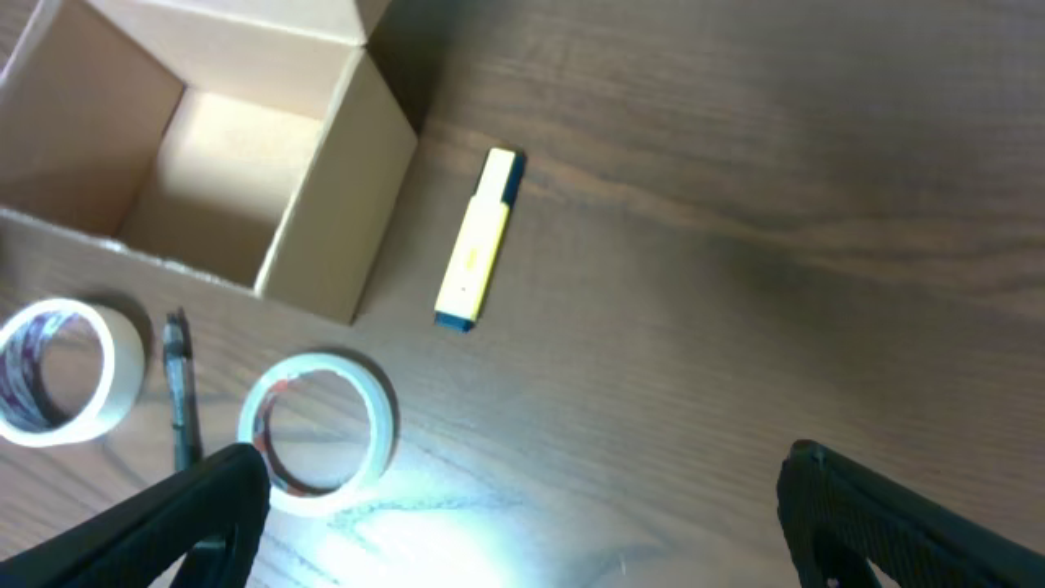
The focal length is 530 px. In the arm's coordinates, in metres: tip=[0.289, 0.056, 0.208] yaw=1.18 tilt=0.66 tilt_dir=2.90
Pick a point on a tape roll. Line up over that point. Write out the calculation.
Tape roll: at (30, 430)
Spot straight below the gripper: (561, 437)
Offset right in the image ≈ -0.339 m
Offset up in the image ≈ -0.001 m
Image right, in the arm's axes = (cos(yaw), sin(yaw)) = (cos(1.18), sin(1.18)) = (0.381, 0.925)
Image up, in the arm's axes = (-sin(yaw), cos(yaw)) = (-0.925, 0.381)
Move = offset right * image right + offset up * image up = -0.339 * (0.381, 0.925) + (-0.001) * (-0.925, 0.381) = (-0.128, -0.314) m
Target = tip + move = (0.289, 0.056) + (-0.128, -0.314) = (0.161, -0.258) m
Length of the move = sqrt((-0.128)^2 + (-0.314)^2) = 0.339 m
Lined up before moving (within 0.02 m)? 0.339 >= 0.02, so no
